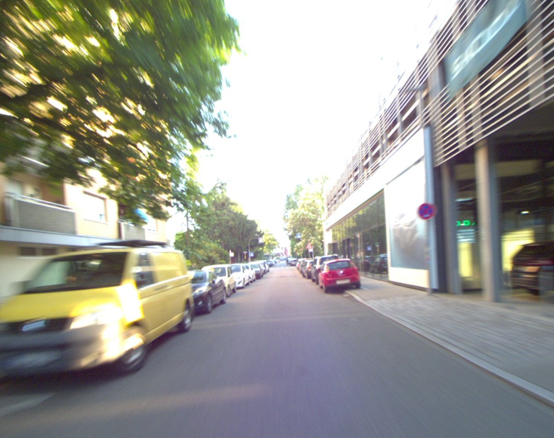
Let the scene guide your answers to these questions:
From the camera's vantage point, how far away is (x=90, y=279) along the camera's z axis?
708 centimetres

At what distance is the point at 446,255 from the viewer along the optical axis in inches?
479

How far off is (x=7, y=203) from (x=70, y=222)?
335 centimetres

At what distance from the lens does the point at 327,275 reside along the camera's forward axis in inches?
608

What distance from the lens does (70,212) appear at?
16.3 metres

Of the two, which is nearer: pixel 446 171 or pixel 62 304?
pixel 62 304

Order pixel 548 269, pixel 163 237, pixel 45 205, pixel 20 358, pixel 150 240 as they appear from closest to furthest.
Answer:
pixel 20 358
pixel 548 269
pixel 45 205
pixel 150 240
pixel 163 237

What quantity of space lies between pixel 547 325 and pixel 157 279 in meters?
7.69

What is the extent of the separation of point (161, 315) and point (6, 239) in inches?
335

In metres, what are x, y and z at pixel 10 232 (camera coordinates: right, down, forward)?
(-8.84, 0.51, 11.75)

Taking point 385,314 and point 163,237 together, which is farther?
point 163,237

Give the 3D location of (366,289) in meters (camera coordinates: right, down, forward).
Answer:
(4.07, 3.25, 15.94)

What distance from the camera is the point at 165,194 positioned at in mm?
12633

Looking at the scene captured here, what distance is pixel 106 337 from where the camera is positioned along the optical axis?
450 centimetres

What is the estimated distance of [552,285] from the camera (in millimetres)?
8634

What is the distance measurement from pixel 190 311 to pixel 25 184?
1172 centimetres

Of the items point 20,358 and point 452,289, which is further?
point 452,289

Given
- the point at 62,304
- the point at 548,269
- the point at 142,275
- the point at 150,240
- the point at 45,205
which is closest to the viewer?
the point at 62,304

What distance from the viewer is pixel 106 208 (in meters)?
19.9

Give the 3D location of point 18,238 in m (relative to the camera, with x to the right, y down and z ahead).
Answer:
(-8.82, 0.71, 12.04)

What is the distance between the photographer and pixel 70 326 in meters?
4.35

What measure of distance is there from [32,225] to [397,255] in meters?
14.9

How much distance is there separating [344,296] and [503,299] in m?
6.02
